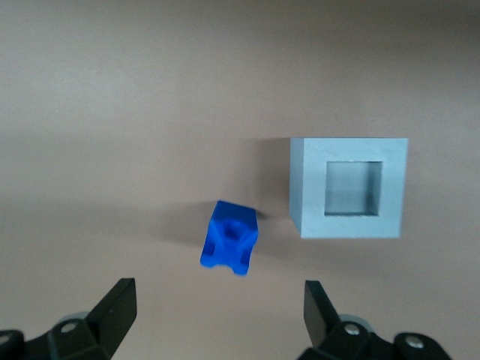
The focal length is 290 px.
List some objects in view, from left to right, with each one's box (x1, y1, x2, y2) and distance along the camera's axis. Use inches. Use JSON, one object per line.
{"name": "blue plastic block", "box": [200, 200, 258, 275], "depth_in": 10.3}
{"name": "light blue box", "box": [290, 138, 408, 238], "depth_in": 10.6}

